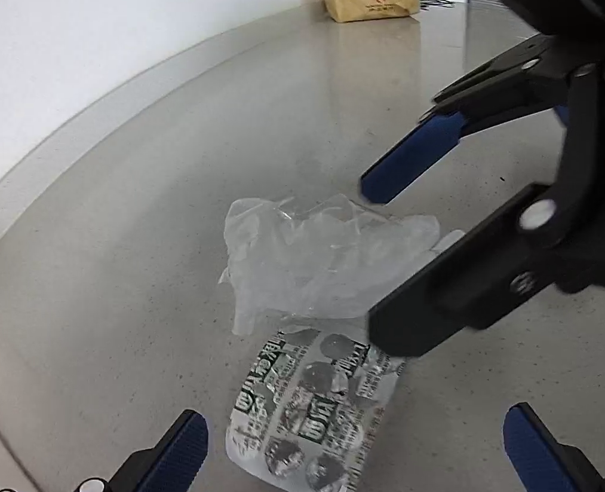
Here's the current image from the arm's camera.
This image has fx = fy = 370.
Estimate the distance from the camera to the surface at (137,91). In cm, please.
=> 46
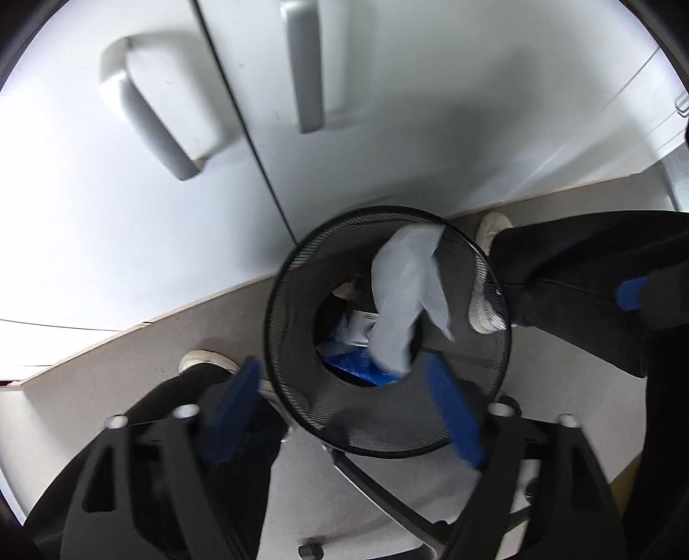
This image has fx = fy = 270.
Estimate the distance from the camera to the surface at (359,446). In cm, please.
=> 22
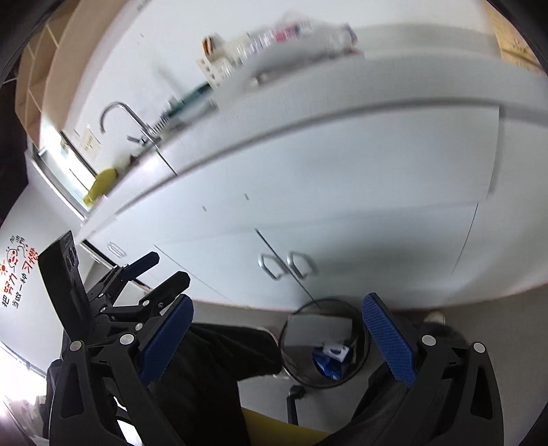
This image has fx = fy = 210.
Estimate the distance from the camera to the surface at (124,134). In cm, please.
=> 92
